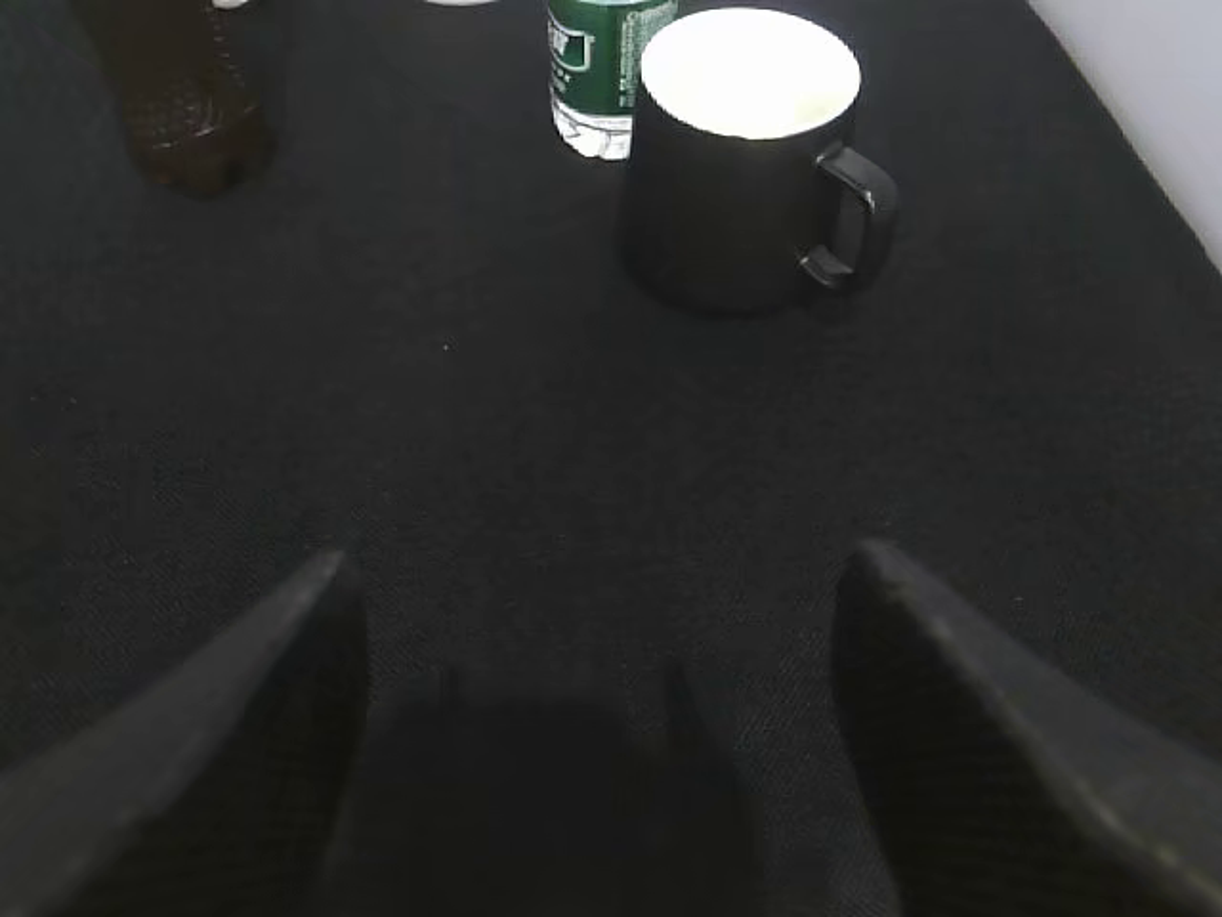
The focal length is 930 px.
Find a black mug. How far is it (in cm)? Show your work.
Position in the image: (749, 161)
Edge pixels: (629, 162), (869, 162)
Size in pixels = 869 - 629 = 240 px
True size ≈ 8.4 cm
Distance from the camera = focal length * true size / size in pixels = 930 * 8.4 / 240 = 32.5 cm
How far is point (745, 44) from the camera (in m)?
0.330
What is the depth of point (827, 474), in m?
0.312
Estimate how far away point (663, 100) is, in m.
0.310
